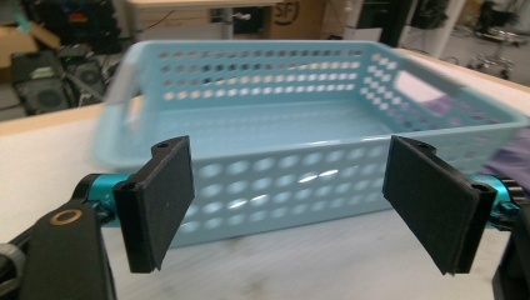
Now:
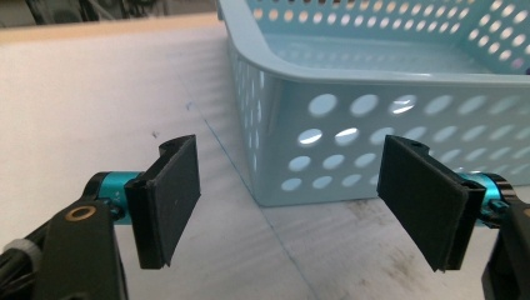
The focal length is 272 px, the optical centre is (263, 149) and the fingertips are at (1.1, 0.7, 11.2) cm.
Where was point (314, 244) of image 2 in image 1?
[188, 275]
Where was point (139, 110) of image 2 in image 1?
[72, 184]
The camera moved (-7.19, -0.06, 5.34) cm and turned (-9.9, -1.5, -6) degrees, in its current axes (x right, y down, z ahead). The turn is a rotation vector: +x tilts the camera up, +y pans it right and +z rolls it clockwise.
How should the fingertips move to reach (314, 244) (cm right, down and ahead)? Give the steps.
Match in image 1: (188, 275)
Lens distortion: small
Without the rotation = (188, 275) rotated by (9.9, 1.5, 6) degrees = (190, 214)
Disparity in x = 190 - 314 = -124 px
Pixels from centre = 190 - 263 = -73 px
Depth = (focal length * move right - pixels from centre * move ahead) / disparity = (272 * (-7.19) - (-73) * 5.34) / (-124) = (-1955.68 - (-389.82)) / (-124) = -1565.86 / (-124) = 12.6 cm
Right of the camera = (x - centre x) * depth / focal length = (314 - 263) * 12.6 / 272 = 2.4 cm
Down from the camera = (y - centre y) * depth / focal length = (244 - 149) * 12.6 / 272 = 4.4 cm
Offset = (right, down, depth) - fingertips = (2.4, 4.4, 12.6) - (1.1, 0.7, 11.2) = (1.3, 3.7, 1.4) cm
Between the fingers? no
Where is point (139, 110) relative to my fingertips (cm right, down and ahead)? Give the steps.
Match in image 1: (72, 184)
Lens distortion: small
Without the rotation = (72, 184) rotated by (9.9, 1.5, 6) degrees = (82, 117)
Disparity in x = 82 - 139 = -57 px
Pixels from centre = 82 - 263 = -181 px
Depth = (focal length * move right - pixels from centre * move ahead) / disparity = (272 * (-7.19) - (-181) * 5.34) / (-57) = (-1955.68 - (-966.54)) / (-57) = -989.14 / (-57) = 17.4 cm
Right of the camera = (x - centre x) * depth / focal length = (139 - 263) * 17.4 / 272 = -7.9 cm
Down from the camera = (y - centre y) * depth / focal length = (110 - 149) * 17.4 / 272 = -2.5 cm
Offset = (right, down, depth) - fingertips = (-7.9, -2.5, 17.4) - (1.1, 0.7, 11.2) = (-9.0, -3.2, 6.2) cm
Between the fingers? no
